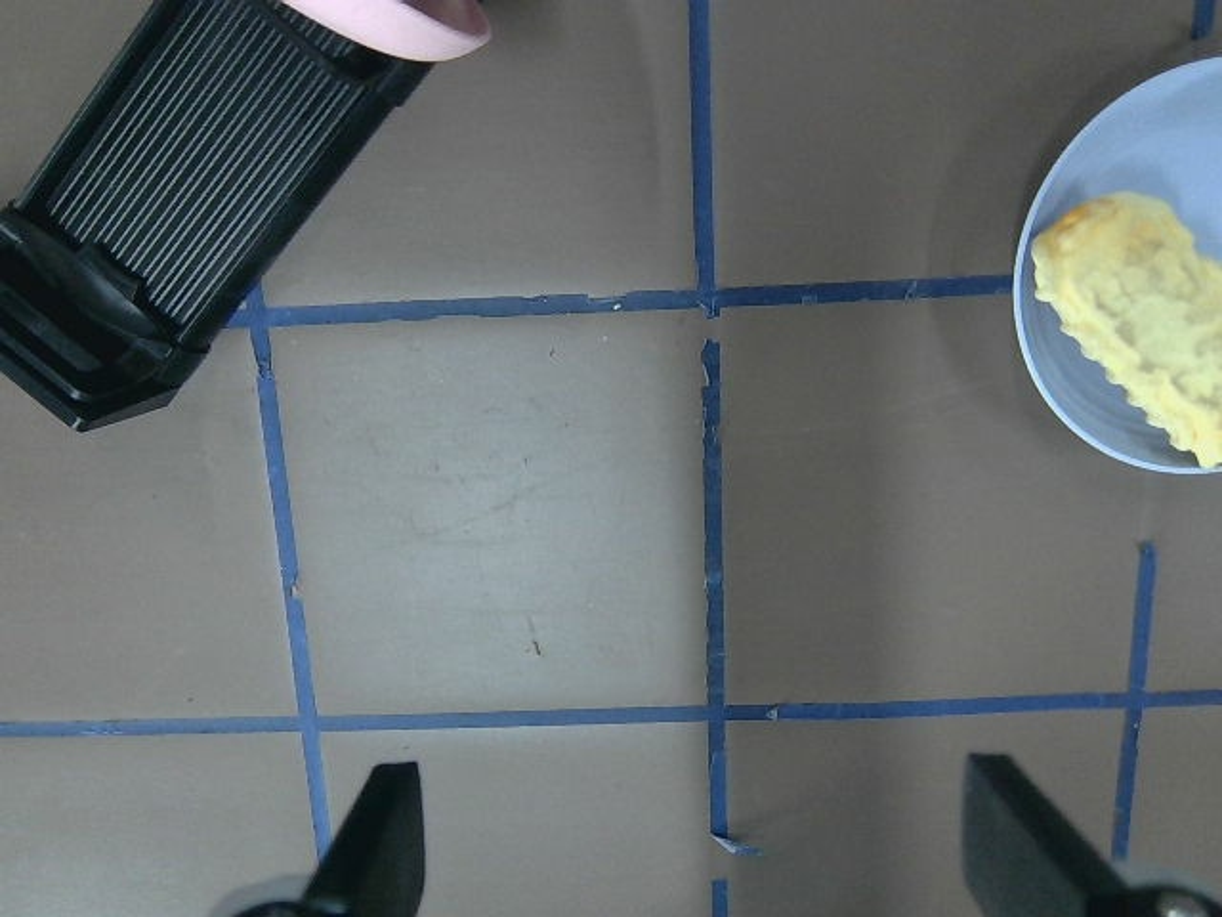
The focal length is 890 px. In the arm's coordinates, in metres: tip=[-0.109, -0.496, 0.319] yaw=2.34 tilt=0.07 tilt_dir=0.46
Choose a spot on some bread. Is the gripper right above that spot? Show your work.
Bread: pixel (1127, 281)
Where the gripper would land: (655, 459)
Offset right in the picture ≈ 0.221 m
Offset up in the picture ≈ 0.088 m
Picture right, in the arm's axes = (cos(yaw), sin(yaw)) = (cos(2.34), sin(2.34)) = (-0.696, 0.718)
Picture up, in the arm's axes = (-sin(yaw), cos(yaw)) = (-0.718, -0.696)
Move = offset right * picture right + offset up * picture up = 0.221 * (-0.696, 0.718) + 0.088 * (-0.718, -0.696) = (-0.217, 0.097) m
Goal = tip + move = (-0.109, -0.496) + (-0.217, 0.097) = (-0.326, -0.399) m
Length of the move = sqrt((-0.217)^2 + 0.097^2) = 0.238 m
Lined up (within 0.02 m)? 0.238 >= 0.02, so no
